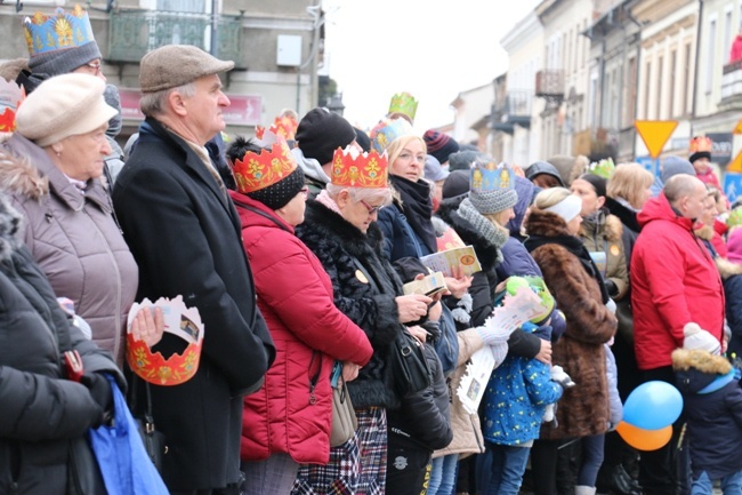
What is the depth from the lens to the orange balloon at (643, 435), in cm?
839.1
